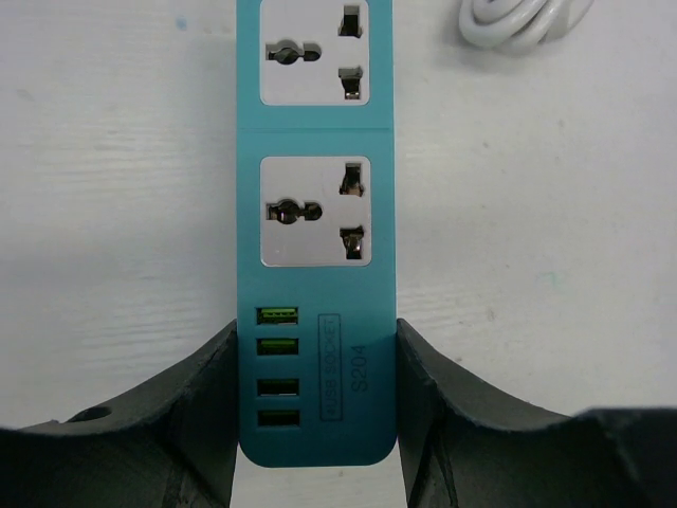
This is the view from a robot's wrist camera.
**Planning a pinch grasp on the socket at pixel (315, 198): how wide is it (meters)? Reply in plain English.**
The real width of the socket at pixel (315, 198) is roughly 0.032 metres.

